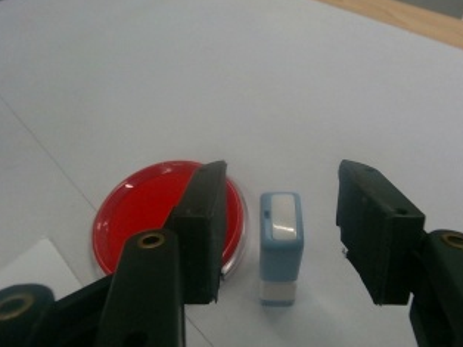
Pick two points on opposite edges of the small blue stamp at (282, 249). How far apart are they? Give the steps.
Real size ≈ 1.4 cm
Edges: (260, 249), (303, 249)
Size in pixels = 303 - 260 = 43 px
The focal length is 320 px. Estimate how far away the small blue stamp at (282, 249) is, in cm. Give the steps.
Distance = focal length * real size / size in pixels = 320 * 1.4 / 43 = 10.4 cm
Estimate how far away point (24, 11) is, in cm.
34.7
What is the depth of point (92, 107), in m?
0.243
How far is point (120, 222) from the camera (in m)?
0.162
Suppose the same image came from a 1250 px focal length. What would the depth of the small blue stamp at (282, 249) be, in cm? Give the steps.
Distance = focal length * real size / size in pixels = 1250 * 1.4 / 43 = 40.7 cm
